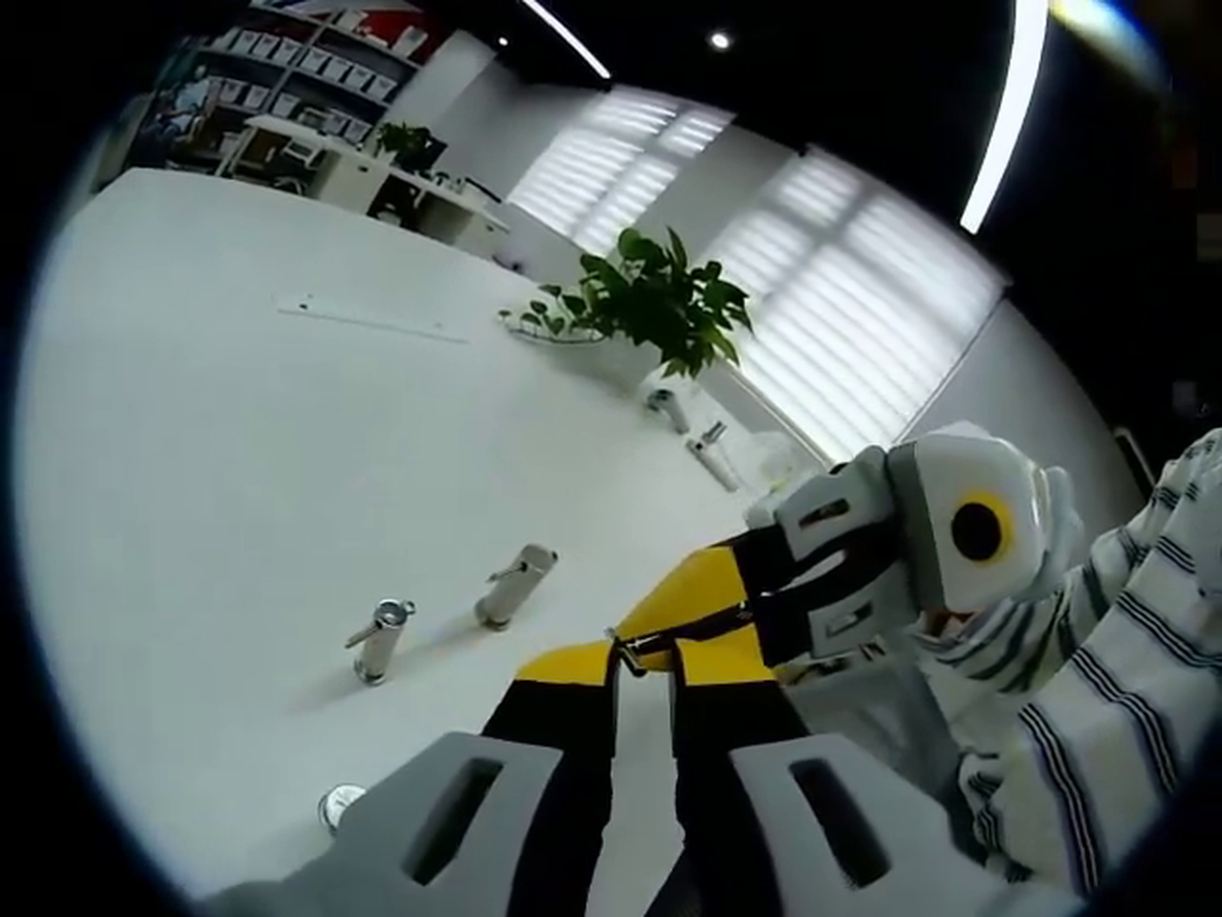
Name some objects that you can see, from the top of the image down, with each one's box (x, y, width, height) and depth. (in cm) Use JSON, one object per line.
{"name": "white window blind", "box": [508, 88, 221, 166], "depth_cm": 289.2}
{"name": "white window blind", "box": [712, 153, 290, 307], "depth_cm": 207.0}
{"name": "green potted plant", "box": [500, 229, 252, 157], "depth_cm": 77.5}
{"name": "silver metal lighter", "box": [475, 544, 83, 86], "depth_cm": 20.8}
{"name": "silver metal lighter", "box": [346, 600, 68, 86], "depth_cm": 13.0}

